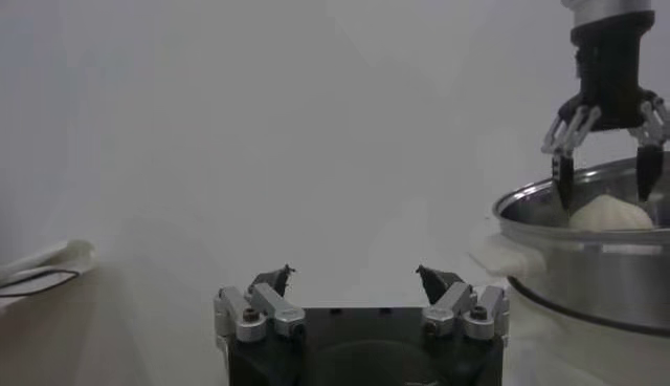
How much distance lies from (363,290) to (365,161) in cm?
25.1

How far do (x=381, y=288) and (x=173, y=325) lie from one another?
1.344 ft

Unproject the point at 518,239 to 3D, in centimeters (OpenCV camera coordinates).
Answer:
(16.2, 4.0, 30.6)

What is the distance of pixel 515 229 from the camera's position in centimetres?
30.5

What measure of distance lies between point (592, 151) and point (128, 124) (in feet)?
2.813

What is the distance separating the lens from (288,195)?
635 millimetres

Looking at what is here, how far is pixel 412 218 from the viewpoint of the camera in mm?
655

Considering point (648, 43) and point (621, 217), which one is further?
point (648, 43)

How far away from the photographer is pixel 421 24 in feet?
1.984

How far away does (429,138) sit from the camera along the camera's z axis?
0.634 meters

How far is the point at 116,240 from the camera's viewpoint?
0.627m

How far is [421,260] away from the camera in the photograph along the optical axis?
0.671 m

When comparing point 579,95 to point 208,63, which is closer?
point 579,95

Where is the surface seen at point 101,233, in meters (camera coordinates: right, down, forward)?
(-0.431, 0.071, 0.623)

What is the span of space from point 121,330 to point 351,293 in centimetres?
44.7

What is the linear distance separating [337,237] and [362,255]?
6.0 cm

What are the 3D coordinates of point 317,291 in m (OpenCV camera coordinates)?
(-0.037, 0.187, 0.669)

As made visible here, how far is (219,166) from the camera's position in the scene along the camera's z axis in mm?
619

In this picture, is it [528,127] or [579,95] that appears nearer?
[579,95]

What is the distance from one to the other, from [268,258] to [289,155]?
197mm

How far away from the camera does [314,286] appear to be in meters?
0.667
